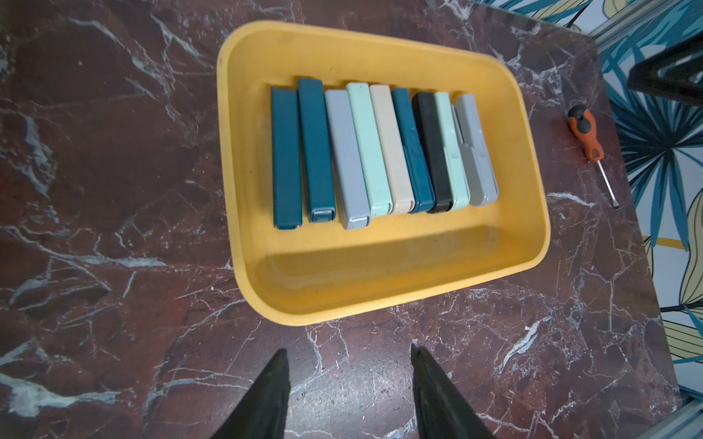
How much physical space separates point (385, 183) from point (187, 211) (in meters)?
0.202

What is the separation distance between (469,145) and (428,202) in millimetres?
109

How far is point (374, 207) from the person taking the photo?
10.42 inches

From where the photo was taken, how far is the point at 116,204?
0.222 meters

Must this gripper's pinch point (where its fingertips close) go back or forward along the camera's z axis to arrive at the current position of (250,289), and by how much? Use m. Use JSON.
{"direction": "forward", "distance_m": 0.085}

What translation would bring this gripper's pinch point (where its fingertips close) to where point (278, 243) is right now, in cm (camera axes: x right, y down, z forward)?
(-7.5, -2.5, 16.4)

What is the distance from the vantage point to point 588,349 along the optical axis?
393mm

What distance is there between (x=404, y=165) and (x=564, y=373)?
389 mm

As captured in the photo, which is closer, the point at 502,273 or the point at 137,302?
the point at 137,302

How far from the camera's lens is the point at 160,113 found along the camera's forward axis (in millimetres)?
244

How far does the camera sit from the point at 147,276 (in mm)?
222

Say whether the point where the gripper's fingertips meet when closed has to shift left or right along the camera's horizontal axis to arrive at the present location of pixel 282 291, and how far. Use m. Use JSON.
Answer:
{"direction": "left", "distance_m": 0.067}

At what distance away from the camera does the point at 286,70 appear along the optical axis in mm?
259

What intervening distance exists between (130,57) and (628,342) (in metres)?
0.809

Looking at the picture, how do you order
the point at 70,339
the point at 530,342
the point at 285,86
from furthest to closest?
the point at 530,342
the point at 285,86
the point at 70,339

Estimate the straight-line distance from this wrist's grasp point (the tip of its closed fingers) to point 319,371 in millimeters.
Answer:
193

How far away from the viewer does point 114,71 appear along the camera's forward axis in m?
0.236

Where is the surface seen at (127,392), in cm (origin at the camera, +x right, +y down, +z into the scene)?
(-18.7, 13.7, 20.6)

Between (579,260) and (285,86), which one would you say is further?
(579,260)

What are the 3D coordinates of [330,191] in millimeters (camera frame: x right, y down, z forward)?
(-20, -26, 249)

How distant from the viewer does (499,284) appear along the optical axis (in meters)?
0.353

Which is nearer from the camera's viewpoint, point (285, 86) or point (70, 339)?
point (70, 339)

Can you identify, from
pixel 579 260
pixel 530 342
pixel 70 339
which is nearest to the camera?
pixel 70 339

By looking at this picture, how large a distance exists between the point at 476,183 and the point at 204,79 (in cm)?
34.4

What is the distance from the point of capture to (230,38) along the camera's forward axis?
20.4 centimetres

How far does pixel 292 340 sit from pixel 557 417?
40.0 centimetres

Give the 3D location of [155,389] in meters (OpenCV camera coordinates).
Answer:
(-0.169, 0.138, 0.212)
